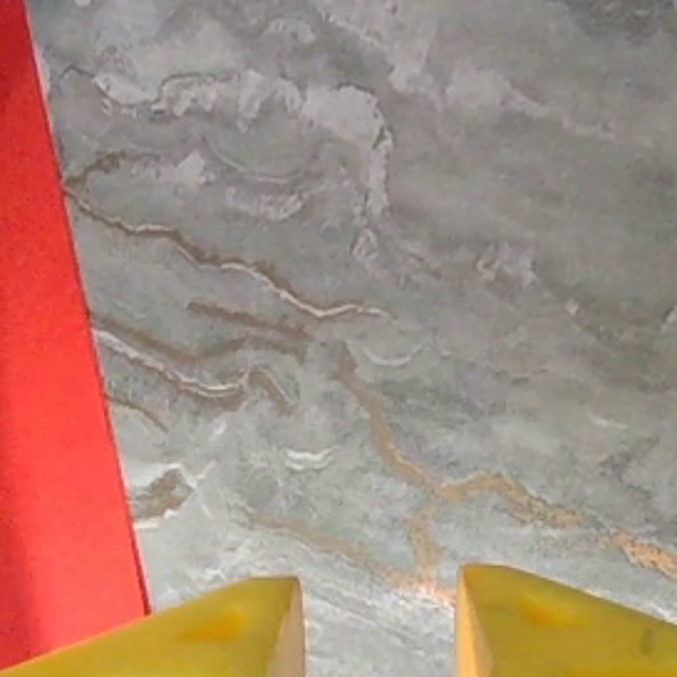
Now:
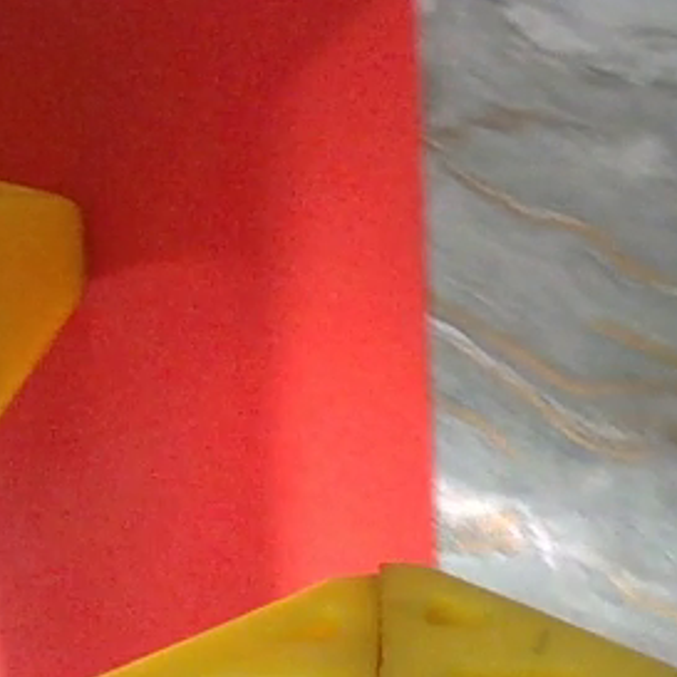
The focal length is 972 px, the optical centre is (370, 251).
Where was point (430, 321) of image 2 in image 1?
[93, 333]
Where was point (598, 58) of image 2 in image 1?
[153, 101]
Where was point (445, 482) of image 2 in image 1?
[125, 462]
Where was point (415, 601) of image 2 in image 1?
on the gripper
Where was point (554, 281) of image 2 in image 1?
[160, 278]
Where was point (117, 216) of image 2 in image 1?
out of view
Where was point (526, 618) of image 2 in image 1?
on the gripper
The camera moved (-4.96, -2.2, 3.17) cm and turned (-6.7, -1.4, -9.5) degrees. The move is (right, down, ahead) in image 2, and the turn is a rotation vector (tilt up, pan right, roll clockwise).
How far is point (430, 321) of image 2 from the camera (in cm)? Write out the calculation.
Same point in image 1: (93, 333)
Lens distortion: small
With the camera's turn undone = (93, 333) rotated by (6.7, 1.4, 9.5) degrees = (118, 175)
Parallax in x = 118 − 430 = -312 px
Pixels from centre = 118 − 370 = -252 px
Depth = (focal length × move right − pixels from centre × move ahead) ÷ parallax = (972 × (-4.96) − (-252) × 3.17) ÷ (-312) = (-4821.12 − (-798.84)) ÷ (-312) = -4022.28 ÷ (-312) = 12.9 cm
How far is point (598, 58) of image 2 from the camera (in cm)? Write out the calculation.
Same point in image 1: (153, 101)
Lens distortion: small
With the camera's turn undone = (153, 101) rotated by (6.7, 1.4, 9.5) degrees = (210, -50)
Parallax in x = 210 − 598 = -388 px
Pixels from centre = 210 − 370 = -160 px
Depth = (focal length × move right − pixels from centre × move ahead) ÷ parallax = (972 × (-4.96) − (-160) × 3.17) ÷ (-388) = (-4821.12 − (-507.2)) ÷ (-388) = -4313.92 ÷ (-388) = 11.1 cm
